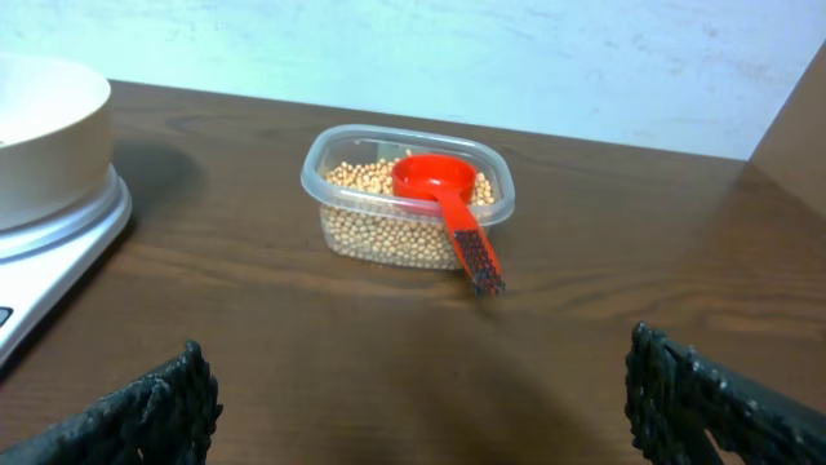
Query: How far ahead along the tool axis is the scoop @ column 434, row 176 from the TCP? Tell me briefly.
Result: 263 millimeters ahead.
Query: Compute the lateral displacement of the white bowl @ column 56, row 94 from the center of the fingertips. Tell me briefly.
Result: That's 273 millimeters left.
Query: How far left/right must the TCP travel to sit in line with the scoop @ column 434, row 176? Tell me briefly.
Result: 19 millimeters right, roughly.
Query: The scale @ column 53, row 247 left of the gripper?
Result: yes
Query: What's the depth of the white bowl @ column 56, row 94 in this frame? Tell me briefly.
Result: The camera is 319 millimeters from the white bowl @ column 56, row 94.
